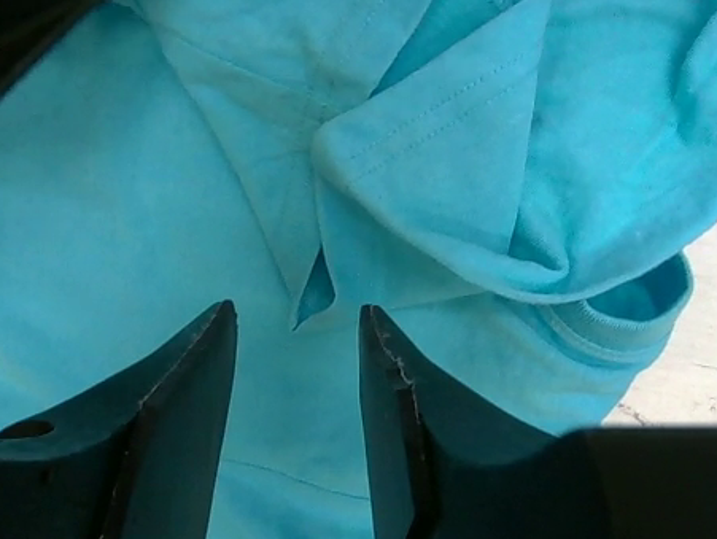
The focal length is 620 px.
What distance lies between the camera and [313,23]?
190 millimetres

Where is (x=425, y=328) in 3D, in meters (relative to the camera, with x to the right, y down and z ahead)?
(0.022, 0.020, 0.214)

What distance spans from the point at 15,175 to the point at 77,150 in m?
0.025

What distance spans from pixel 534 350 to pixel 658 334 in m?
0.035

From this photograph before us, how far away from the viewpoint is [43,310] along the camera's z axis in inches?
8.77

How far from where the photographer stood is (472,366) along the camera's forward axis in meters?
0.211

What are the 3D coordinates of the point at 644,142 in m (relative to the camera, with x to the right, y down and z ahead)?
(0.084, -0.038, 0.187)

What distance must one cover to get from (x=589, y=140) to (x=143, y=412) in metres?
0.153

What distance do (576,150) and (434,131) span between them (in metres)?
0.042

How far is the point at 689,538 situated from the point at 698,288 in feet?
0.683

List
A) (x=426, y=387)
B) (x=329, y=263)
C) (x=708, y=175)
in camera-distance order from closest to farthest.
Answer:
(x=426, y=387) → (x=708, y=175) → (x=329, y=263)

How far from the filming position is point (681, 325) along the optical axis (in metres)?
0.220

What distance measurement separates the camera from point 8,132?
208 mm

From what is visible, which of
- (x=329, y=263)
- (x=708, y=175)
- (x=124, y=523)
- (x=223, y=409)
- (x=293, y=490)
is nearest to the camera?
(x=124, y=523)

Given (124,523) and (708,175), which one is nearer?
(124,523)

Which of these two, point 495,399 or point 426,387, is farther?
point 495,399

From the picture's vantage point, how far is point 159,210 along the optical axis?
21.4 centimetres

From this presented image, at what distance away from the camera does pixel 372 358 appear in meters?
0.121

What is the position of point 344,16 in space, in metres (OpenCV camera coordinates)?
(-0.004, -0.077, 0.188)

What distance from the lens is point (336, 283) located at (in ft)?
0.693

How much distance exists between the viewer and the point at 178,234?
0.215m

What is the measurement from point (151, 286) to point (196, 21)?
94mm

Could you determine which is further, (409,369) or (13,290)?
(13,290)
